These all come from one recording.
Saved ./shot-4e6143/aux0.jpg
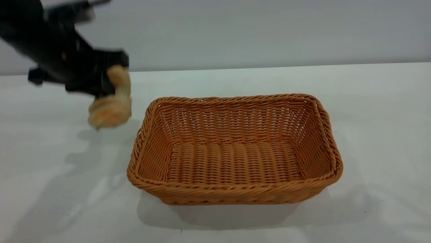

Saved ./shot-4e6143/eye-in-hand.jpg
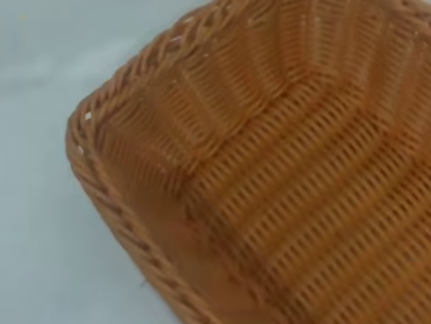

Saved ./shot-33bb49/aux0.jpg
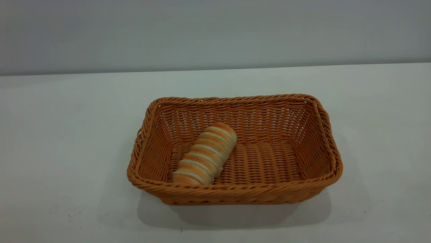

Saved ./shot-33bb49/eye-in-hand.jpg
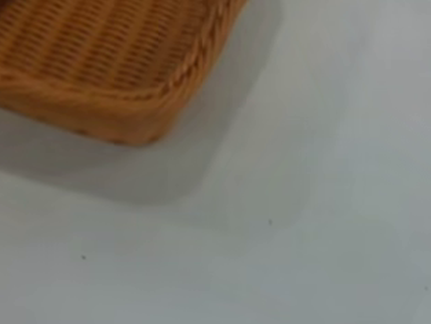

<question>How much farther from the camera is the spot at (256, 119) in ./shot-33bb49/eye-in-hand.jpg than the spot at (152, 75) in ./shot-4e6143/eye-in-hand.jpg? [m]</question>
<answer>0.070 m.</answer>
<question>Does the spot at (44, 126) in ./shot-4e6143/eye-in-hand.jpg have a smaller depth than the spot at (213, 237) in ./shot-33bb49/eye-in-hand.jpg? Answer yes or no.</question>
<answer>No.</answer>
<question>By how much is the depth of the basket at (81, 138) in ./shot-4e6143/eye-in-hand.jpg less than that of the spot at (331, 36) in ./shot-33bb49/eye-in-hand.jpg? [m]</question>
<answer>0.122 m.</answer>
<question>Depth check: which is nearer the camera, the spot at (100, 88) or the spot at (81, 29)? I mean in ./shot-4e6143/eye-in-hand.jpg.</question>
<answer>The spot at (100, 88).</answer>
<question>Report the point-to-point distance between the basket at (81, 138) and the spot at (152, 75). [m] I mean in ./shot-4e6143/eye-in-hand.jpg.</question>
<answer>Approx. 0.051 m.</answer>
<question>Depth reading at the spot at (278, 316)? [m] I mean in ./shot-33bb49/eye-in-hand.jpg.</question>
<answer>Approx. 0.446 m.</answer>
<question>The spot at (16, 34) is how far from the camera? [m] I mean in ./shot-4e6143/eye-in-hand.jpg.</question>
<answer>Approx. 0.573 m.</answer>
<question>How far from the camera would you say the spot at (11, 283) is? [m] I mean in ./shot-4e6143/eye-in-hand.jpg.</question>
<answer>Approx. 0.498 m.</answer>
